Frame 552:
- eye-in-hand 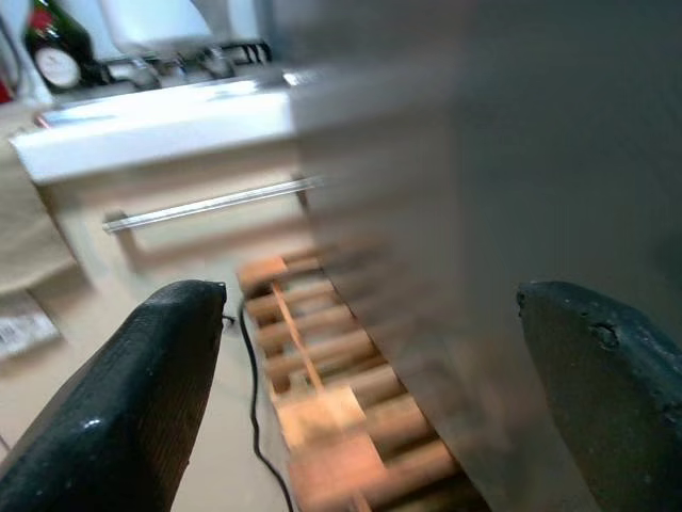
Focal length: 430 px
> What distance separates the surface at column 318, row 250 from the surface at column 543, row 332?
Roughly 39.7 cm.
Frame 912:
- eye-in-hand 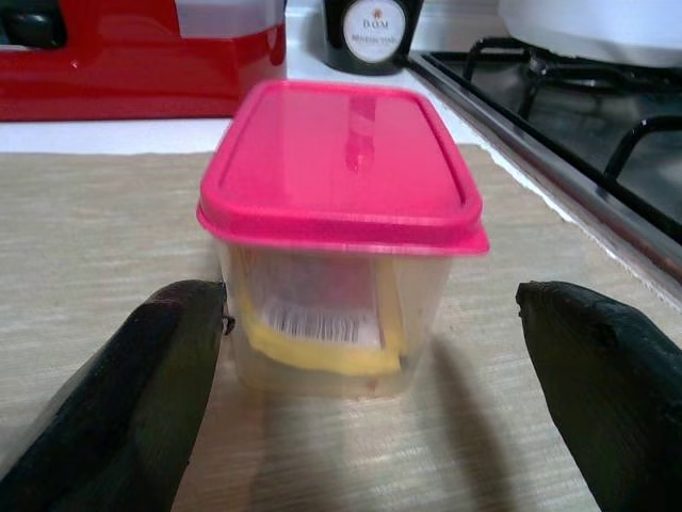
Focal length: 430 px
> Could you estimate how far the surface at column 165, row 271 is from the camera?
Roughly 15.6 cm.
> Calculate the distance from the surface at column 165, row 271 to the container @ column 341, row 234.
About 9.6 cm.
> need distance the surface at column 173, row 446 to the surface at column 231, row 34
Estimated: 26.0 cm.
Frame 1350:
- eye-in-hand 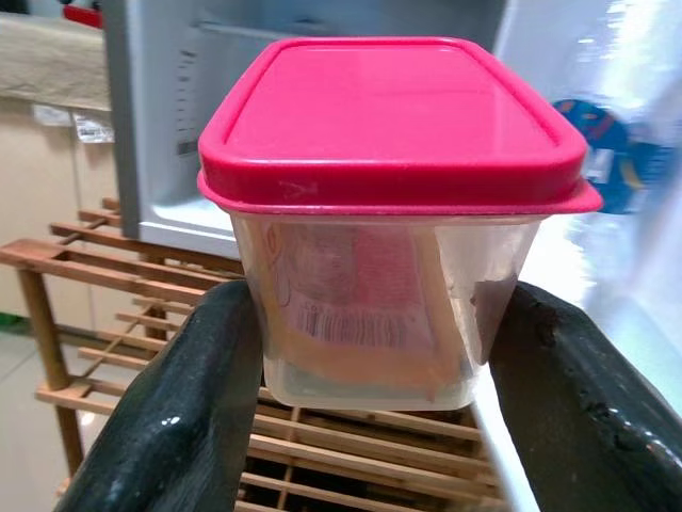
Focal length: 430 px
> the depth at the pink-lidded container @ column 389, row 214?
Approximately 6.5 cm.
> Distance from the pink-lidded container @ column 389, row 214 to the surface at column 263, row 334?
My estimate is 4.6 cm.
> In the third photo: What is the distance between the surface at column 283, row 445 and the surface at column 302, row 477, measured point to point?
Around 9.3 cm.
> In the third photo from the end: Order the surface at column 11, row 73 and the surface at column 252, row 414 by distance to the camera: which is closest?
It's the surface at column 252, row 414.
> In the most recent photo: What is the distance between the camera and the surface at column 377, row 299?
8.6 cm, roughly.
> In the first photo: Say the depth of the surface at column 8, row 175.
Close to 36.6 cm.
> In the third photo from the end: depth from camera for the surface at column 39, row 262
40.6 cm or so.
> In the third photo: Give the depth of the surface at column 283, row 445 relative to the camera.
It's about 48.0 cm away.
